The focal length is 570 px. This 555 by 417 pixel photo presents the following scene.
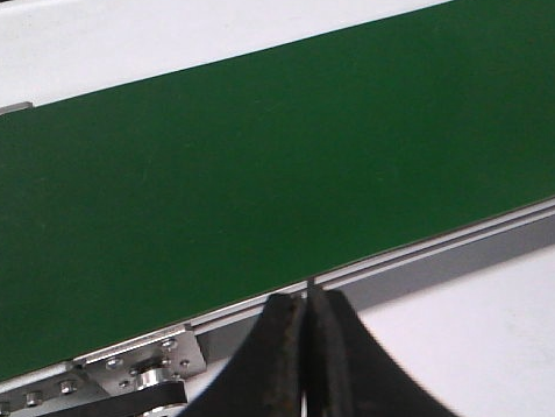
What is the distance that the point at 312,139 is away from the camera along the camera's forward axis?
0.31 metres

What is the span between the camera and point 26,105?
332mm

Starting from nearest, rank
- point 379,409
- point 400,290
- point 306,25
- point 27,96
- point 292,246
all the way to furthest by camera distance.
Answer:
point 379,409
point 292,246
point 400,290
point 27,96
point 306,25

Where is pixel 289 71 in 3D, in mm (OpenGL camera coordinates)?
(7, 81, -339)

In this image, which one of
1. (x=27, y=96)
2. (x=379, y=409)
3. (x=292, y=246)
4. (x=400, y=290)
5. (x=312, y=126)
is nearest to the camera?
(x=379, y=409)

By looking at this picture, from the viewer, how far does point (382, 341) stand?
326 mm

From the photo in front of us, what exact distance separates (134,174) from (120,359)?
0.10 metres

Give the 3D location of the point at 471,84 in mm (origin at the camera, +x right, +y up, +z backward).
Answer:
(114, 72, -329)

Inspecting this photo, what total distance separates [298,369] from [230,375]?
0.01 m

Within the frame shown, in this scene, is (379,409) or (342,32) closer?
(379,409)

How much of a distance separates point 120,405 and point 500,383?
0.20m

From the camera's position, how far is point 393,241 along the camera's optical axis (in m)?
0.28

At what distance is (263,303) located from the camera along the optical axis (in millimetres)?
270

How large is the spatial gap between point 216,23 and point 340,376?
42.0cm

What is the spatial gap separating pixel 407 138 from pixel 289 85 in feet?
0.25

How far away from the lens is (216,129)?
0.32 meters

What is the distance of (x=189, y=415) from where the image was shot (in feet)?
0.24

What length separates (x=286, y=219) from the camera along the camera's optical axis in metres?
0.29

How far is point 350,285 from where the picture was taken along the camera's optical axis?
344mm

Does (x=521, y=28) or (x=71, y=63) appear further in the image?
(x=71, y=63)

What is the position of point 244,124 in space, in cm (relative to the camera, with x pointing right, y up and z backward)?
(-1.8, 4.7, -32.0)

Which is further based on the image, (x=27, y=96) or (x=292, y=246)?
(x=27, y=96)

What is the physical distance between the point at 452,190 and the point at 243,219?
0.357 feet
